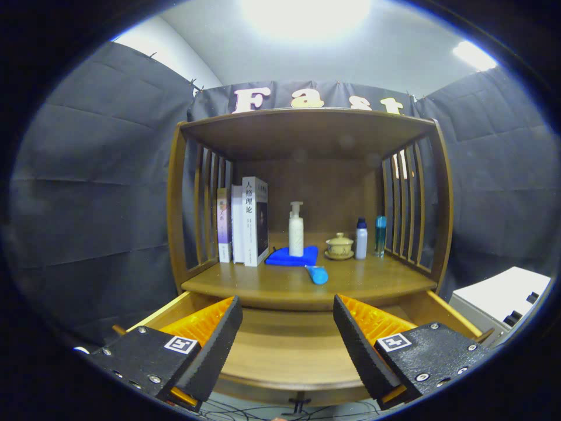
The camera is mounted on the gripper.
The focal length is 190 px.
**Question:** What's the depth to pixel <391, 269>?
**Answer:** 40.4 cm

**Question:** What's the depth to pixel <205, 292>?
**Answer:** 32.4 cm

**Question:** What's the depth to pixel <198, 237>?
**Answer:** 42.5 cm

**Question:** What's the depth to pixel <410, 155>?
**Answer:** 42.9 cm

**Question:** What's the depth to pixel <234, 164>?
**Answer:** 66.7 cm

**Question:** What's the depth to pixel <218, 135>?
**Answer:** 40.3 cm

**Question:** what's the real distance pixel <198, 237> to pixel <410, 155>
**Answer:** 61.6 cm

**Question:** Give the depth of pixel <416, 240> relative to the camera.
**Answer:** 40.6 cm

